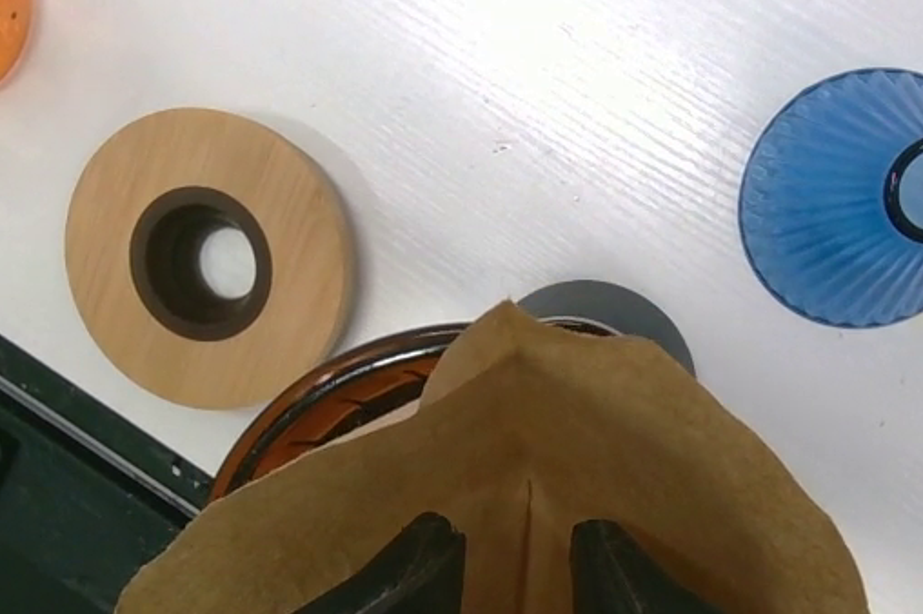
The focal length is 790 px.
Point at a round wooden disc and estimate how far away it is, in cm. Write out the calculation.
Pixel: (195, 173)
Opposite edges: (209, 111), (209, 407)
Size in the image = 407 - 111 = 296 px
Real size ≈ 11.7 cm
Depth = focal length * real size / size in the image = 790 * 11.7 / 296 = 31.2 cm
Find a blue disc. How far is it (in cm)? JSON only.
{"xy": [869, 200], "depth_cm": 23.3}
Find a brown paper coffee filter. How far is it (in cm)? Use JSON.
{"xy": [564, 433], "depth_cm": 12.1}
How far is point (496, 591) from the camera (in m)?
0.132
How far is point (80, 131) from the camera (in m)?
0.334
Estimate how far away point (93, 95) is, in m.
0.329
